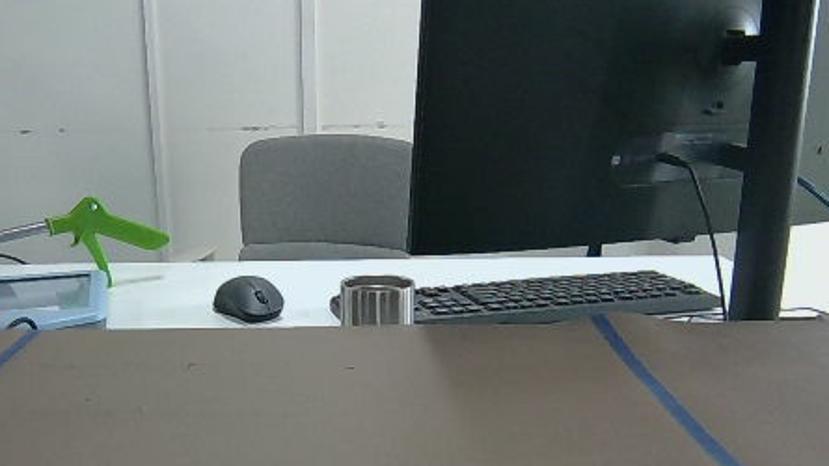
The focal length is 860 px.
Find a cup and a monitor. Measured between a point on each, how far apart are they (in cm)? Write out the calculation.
Cup: pixel (369, 297), depth: about 64.7 cm
Monitor: pixel (576, 36), depth: about 64.8 cm
Gap across the image: about 25.0 cm
Depth gap = 64.8 - 64.7 = 0.1 cm
Straight-line distance = sqrt(gap across the image^2 + depth gap^2) = sqrt(25.0^2 + 0.1^2) = 25.0 cm
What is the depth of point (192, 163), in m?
2.440
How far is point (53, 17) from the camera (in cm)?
230.6
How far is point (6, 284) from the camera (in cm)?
105.4
